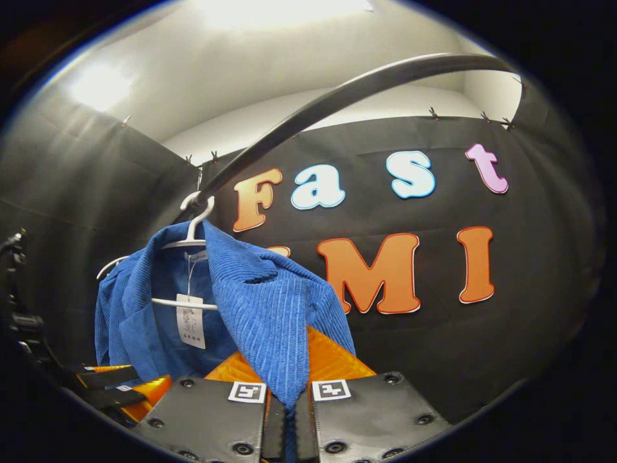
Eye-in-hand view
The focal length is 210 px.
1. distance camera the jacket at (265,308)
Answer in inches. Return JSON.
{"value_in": 4.7}
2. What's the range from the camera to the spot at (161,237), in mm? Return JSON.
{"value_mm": 255}
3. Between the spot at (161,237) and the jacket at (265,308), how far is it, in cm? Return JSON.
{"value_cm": 24.3}
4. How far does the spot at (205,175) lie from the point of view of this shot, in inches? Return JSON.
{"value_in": 48.1}
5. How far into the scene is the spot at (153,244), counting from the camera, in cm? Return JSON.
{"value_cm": 24.1}
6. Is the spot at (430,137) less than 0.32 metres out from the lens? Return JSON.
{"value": false}
